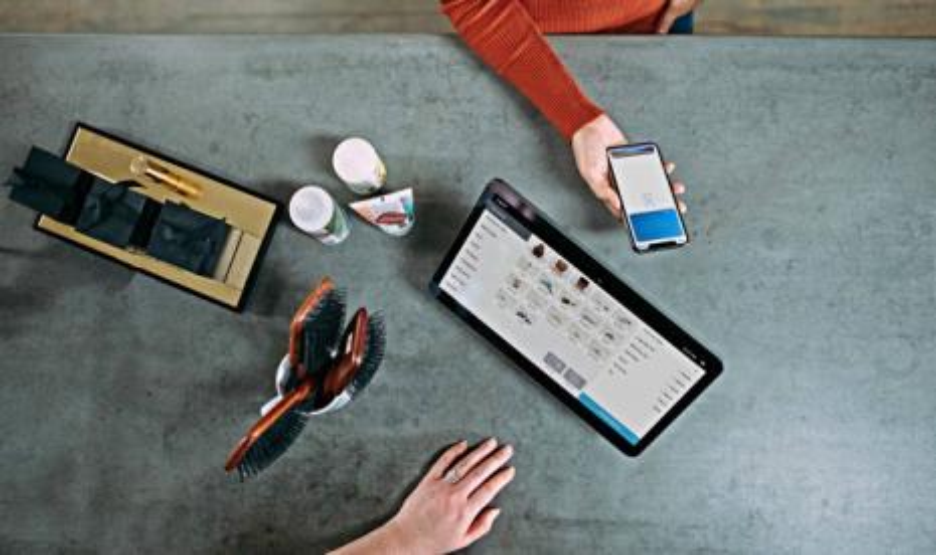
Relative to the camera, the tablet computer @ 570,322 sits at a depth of 4.4 feet.
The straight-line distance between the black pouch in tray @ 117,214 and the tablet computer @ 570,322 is 2.1 feet.
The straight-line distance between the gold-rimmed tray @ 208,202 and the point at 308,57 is 0.8 feet.
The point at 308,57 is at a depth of 4.7 feet.
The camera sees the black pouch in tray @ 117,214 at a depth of 4.4 feet.
